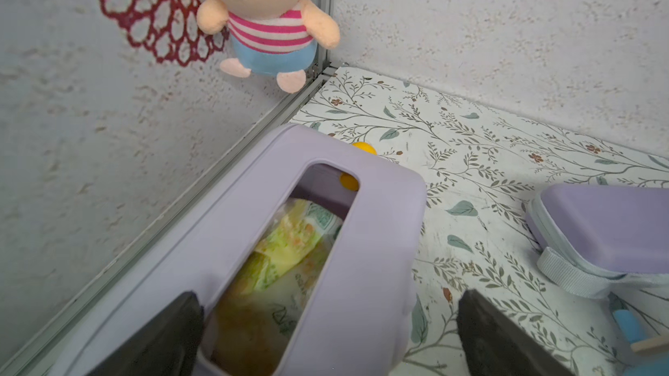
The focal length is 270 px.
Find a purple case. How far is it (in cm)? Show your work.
Pixel: (613, 234)
Endpoints: (635, 187), (635, 284)
Span in pixels = 284 − 187 = 97 px
True span ≈ 7.6 cm
Distance from the camera = focal length × true span / span in pixels = 270 × 7.6 / 97 = 21.2 cm
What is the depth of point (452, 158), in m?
0.310
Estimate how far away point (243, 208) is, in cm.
12.5
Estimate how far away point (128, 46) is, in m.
0.210
